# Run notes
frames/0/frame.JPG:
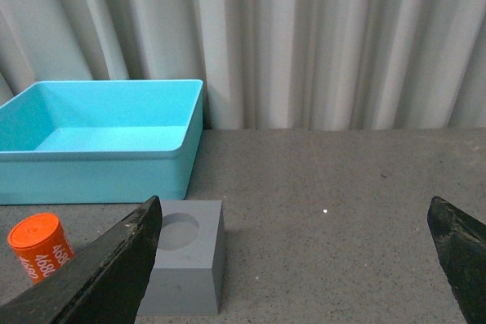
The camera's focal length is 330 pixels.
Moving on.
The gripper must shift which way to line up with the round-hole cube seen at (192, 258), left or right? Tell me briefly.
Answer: Easy: left.
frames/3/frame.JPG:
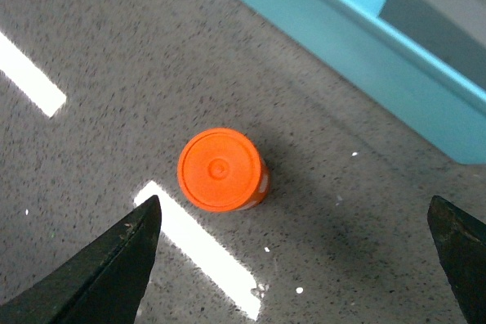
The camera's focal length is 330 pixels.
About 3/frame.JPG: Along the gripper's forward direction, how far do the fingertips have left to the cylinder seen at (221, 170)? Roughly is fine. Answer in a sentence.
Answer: It's 6 cm.
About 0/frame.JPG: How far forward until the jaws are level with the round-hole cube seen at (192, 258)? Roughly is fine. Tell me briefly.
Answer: 13 cm more.
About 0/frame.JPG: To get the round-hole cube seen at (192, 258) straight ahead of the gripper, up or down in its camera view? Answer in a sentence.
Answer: It's down.
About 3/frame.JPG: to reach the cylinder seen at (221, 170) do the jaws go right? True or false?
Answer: False.
